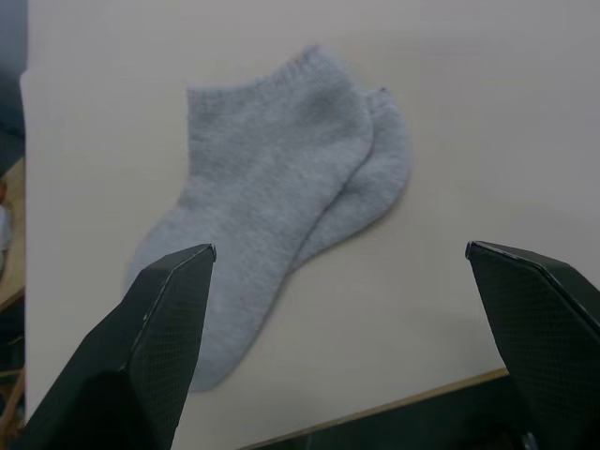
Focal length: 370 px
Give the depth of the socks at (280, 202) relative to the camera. Approximately 18.5 cm.
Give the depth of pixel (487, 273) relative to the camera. Approximately 9.1 cm.
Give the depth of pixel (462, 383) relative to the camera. Approximately 12.2 cm.
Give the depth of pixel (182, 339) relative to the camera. Approximately 7.5 cm.
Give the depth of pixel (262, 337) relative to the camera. Approximately 17.4 cm.
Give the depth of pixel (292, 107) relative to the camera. Approximately 19.8 cm.
